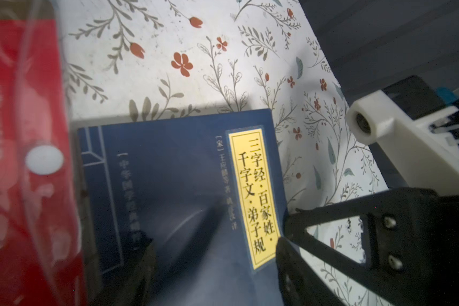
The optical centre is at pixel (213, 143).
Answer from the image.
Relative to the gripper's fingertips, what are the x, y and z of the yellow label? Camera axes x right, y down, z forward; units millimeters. 25, -53, 41
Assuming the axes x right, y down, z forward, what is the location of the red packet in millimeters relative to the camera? -79, 39, 73
